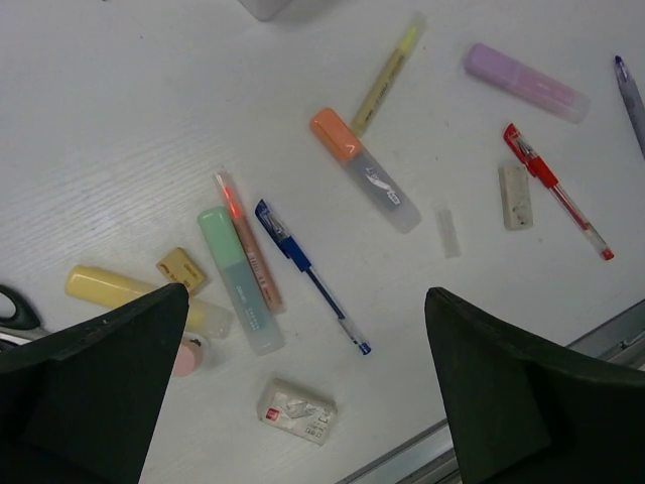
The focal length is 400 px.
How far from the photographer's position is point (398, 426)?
322 millimetres

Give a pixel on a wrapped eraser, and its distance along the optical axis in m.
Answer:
[295, 410], 0.297 m

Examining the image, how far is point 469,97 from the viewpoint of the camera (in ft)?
1.11

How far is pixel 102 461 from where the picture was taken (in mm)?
93

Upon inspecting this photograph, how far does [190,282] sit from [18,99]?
19.2 cm

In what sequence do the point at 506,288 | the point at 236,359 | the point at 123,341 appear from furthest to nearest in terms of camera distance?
the point at 506,288
the point at 236,359
the point at 123,341

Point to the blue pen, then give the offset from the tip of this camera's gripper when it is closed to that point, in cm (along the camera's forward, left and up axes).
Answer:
(310,274), offset (16.5, 0.1, -0.4)

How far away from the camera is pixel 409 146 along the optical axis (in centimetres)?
33.2

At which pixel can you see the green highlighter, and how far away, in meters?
[236,277], 0.297 meters

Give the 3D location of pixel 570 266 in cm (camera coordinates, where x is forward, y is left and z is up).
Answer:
(34.5, -22.3, -1.7)

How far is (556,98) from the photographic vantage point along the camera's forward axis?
338 mm

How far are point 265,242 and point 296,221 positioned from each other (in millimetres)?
30

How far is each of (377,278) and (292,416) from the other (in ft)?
0.41

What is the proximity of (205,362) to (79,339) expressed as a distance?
0.23m

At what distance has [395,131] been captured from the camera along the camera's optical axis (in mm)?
331

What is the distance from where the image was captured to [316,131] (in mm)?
311

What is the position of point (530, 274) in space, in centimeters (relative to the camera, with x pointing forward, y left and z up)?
(34.0, -18.4, -2.3)

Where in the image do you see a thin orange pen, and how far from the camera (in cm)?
(247, 236), 30.5 cm

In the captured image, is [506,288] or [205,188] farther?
[506,288]

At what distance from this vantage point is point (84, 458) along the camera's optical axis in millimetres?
86

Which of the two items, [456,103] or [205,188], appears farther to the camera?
[456,103]
